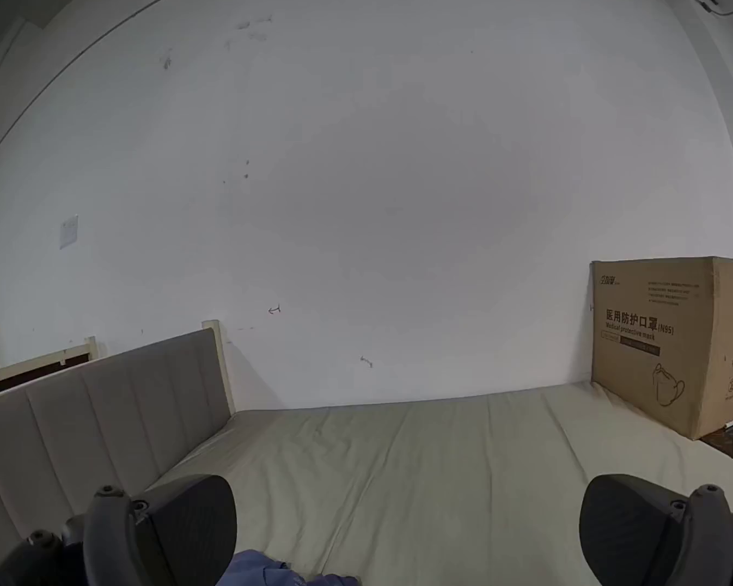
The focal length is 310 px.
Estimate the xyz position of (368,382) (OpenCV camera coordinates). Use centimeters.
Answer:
(0.6, 33.4, 112.4)

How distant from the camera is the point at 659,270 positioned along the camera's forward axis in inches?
24.94

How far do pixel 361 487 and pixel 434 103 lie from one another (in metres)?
1.291

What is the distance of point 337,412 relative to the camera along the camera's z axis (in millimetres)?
1062

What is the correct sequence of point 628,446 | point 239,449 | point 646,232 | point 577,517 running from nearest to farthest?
1. point 577,517
2. point 628,446
3. point 239,449
4. point 646,232

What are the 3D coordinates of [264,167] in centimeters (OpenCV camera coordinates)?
(-40.6, -50.0, 113.8)

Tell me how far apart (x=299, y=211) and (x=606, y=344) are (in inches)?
49.98

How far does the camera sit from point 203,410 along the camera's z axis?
3.099 feet

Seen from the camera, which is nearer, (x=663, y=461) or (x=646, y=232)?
(x=663, y=461)

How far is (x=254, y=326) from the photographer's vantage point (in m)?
1.163

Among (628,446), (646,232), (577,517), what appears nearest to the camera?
(577,517)

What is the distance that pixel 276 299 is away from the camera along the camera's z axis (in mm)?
1149

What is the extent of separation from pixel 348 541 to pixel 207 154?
4.676 feet

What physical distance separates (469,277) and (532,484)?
740mm

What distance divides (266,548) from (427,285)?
928 millimetres

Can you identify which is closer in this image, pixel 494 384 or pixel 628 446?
pixel 628 446

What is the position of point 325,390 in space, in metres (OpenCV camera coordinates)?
(-0.161, 0.368, 1.142)

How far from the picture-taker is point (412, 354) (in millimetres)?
1104

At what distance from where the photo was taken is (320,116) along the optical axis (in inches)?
43.62

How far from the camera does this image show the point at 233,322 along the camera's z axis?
1.171 meters

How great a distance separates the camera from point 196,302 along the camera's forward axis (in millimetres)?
1188

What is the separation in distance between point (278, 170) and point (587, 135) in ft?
4.184

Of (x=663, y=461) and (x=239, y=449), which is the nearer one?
(x=663, y=461)
